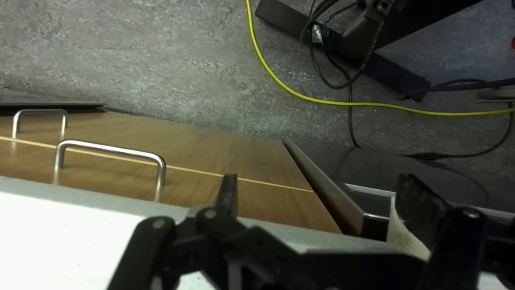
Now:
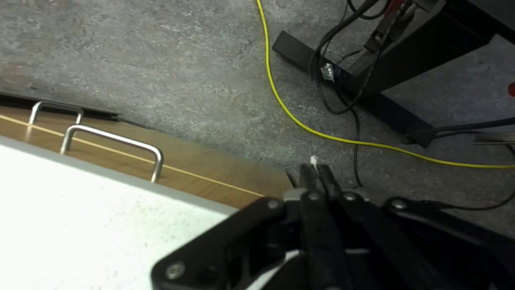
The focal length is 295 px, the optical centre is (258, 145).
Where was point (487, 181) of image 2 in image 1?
[480, 127]
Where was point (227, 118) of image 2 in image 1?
[216, 94]
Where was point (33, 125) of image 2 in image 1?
[17, 139]
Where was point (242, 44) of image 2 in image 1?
[222, 13]
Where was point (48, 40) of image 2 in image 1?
[12, 31]
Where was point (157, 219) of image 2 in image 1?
hidden
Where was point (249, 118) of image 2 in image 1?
[239, 91]
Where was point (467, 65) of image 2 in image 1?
hidden
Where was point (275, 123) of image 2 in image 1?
[267, 93]
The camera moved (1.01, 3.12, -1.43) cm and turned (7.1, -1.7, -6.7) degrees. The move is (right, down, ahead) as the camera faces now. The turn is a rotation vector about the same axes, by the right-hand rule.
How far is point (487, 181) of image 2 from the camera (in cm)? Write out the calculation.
In image 1: (480, 127)
Lens distortion: small
Without the rotation = (480, 127) rotated by (-7.1, 1.7, 6.7) degrees = (494, 191)
Shift in y = 191 − 181 = 10 px
Pixels from centre = 191 − 145 = 46 px
Depth = (focal length × move down − pixels from centre × move ahead) ÷ shift = (295 × 3.12 − 46 × (-1.43)) ÷ 10 = (920.4 − (-65.78)) ÷ 10 = 986.18 ÷ 10 = 98.6 cm
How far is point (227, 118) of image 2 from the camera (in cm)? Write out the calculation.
In image 1: (216, 94)
Lens distortion: small
Without the rotation = (216, 94) rotated by (-7.1, 1.7, 6.7) degrees = (229, 127)
Shift in y = 127 − 118 = 9 px, too small to triangulate
Depth by eye ≈ 101.0 cm
